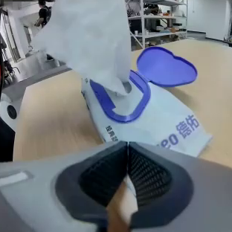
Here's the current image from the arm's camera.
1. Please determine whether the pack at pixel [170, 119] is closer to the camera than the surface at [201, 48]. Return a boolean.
true
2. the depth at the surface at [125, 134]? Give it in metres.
The camera sees the surface at [125, 134] at a depth of 0.130 metres.
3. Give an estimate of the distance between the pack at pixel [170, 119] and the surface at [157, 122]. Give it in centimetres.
From the pack at pixel [170, 119] to the surface at [157, 122] it is 2.0 centimetres.
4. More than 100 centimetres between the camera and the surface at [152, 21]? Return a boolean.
true
